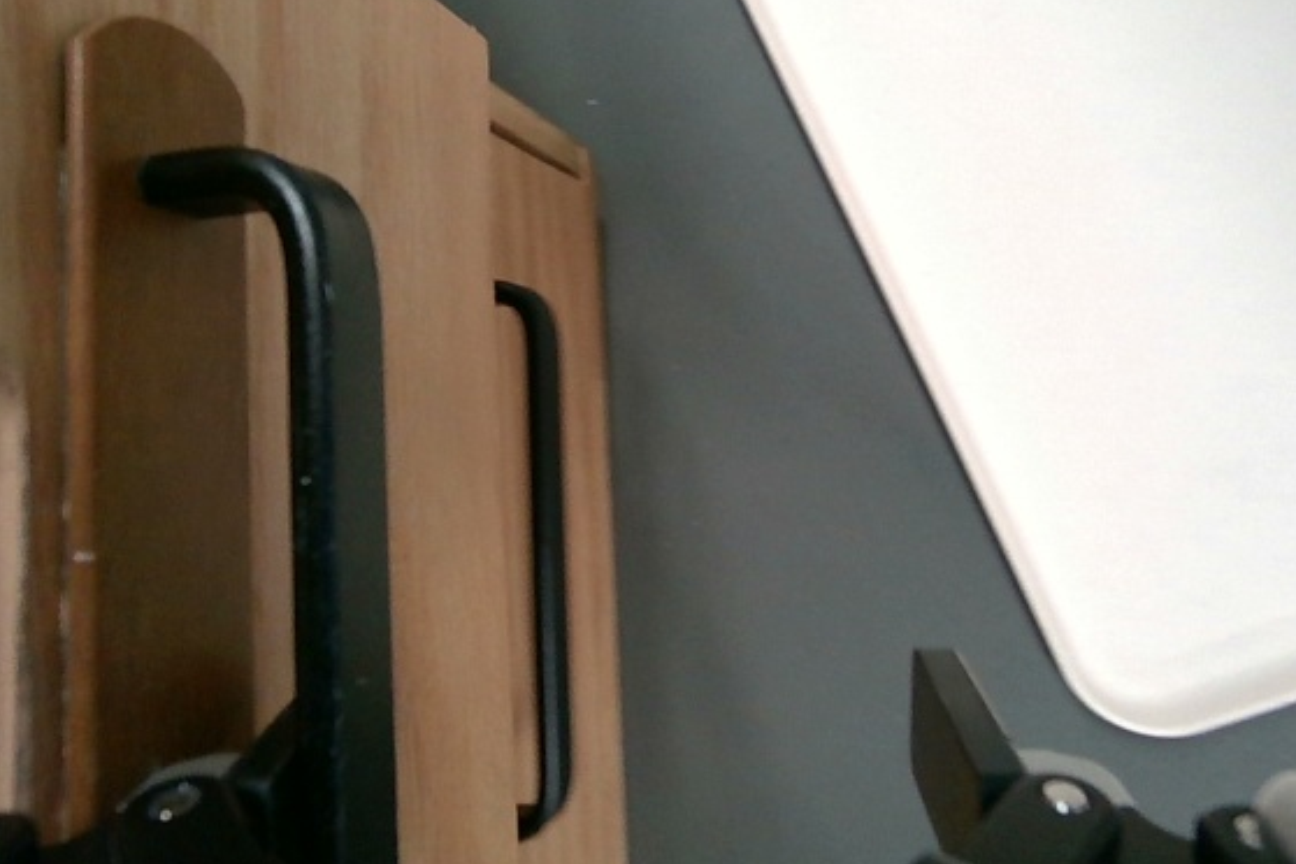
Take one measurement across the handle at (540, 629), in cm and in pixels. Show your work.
True span ≈ 16.0 cm
Edge pixels: (526, 290), (549, 821)
Span in the image = √((549 - 526)² + (821 - 290)²) = 531 px
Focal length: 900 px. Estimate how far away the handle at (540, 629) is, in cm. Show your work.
Depth = focal length · true span / span in the image = 900 · 16.0 / 531 = 27.1 cm
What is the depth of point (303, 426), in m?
0.13
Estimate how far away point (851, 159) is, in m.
0.38
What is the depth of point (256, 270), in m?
0.17
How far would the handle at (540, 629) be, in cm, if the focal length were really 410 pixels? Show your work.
Depth = focal length · true span / span in the image = 410 · 16.0 / 531 = 12.4 cm
